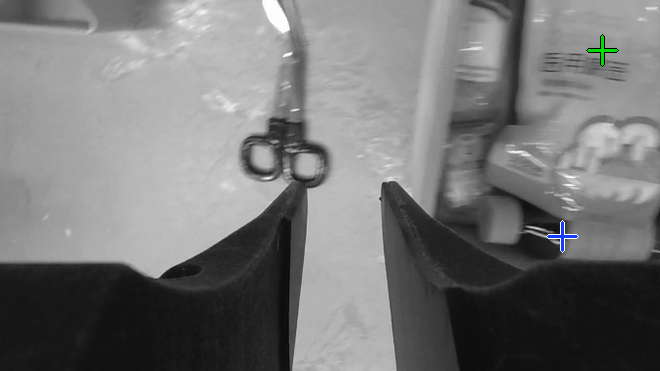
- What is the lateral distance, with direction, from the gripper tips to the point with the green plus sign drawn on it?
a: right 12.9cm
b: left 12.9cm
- a
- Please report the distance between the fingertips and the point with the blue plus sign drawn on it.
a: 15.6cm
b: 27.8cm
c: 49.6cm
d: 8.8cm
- a
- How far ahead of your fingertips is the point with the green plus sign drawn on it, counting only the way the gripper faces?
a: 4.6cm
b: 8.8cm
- b
